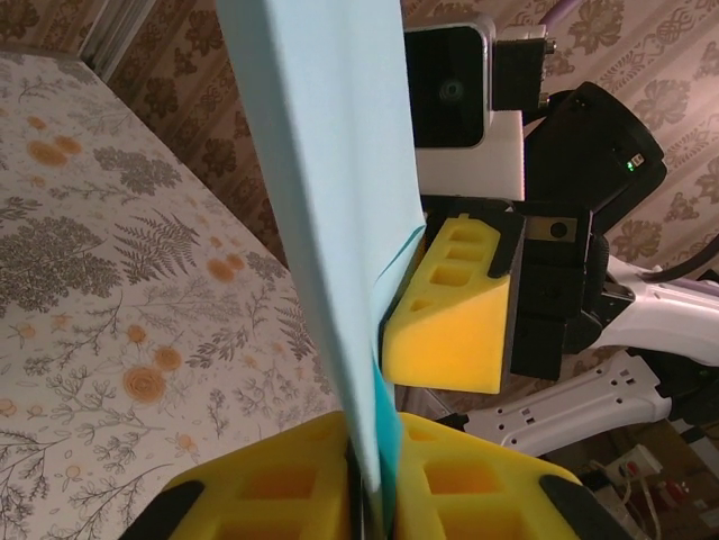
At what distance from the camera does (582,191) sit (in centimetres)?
21.7

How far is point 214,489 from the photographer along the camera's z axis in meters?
0.061

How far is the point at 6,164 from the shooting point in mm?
454

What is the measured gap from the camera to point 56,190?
480 mm

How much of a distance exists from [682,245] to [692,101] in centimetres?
20.3

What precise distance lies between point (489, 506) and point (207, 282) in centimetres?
55.1

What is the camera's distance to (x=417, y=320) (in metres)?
0.106

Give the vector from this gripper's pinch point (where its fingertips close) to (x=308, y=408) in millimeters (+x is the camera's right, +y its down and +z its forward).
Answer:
(-71, 139, 455)

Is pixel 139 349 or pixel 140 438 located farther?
pixel 139 349

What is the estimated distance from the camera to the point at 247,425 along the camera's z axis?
0.464 meters

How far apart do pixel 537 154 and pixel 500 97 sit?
0.078m

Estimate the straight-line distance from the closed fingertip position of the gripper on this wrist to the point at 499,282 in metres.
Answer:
0.050

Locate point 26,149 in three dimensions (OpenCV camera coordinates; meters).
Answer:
(-0.379, -0.137, 0.487)

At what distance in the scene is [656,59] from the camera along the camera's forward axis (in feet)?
1.901

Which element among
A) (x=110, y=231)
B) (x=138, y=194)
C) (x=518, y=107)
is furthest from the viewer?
(x=138, y=194)

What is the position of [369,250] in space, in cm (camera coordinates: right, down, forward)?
(0.1, -0.4, 9.1)

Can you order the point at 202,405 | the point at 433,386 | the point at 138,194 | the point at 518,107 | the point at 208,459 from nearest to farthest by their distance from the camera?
the point at 433,386, the point at 518,107, the point at 208,459, the point at 202,405, the point at 138,194

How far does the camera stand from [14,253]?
0.397 meters

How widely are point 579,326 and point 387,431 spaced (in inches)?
9.17

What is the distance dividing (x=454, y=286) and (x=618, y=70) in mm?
639

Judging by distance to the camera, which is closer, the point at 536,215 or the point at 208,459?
the point at 536,215

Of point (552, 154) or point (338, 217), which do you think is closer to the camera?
point (338, 217)

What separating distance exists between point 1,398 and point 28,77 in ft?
1.518

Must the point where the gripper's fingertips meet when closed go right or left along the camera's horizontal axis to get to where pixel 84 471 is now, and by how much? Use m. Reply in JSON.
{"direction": "left", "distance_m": 0.212}

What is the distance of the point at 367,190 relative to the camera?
0.086 m

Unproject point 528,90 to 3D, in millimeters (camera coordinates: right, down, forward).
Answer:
(58, -63, 152)

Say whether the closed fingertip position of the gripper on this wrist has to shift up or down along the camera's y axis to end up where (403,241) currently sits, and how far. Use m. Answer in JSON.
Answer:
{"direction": "up", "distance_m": 0.042}
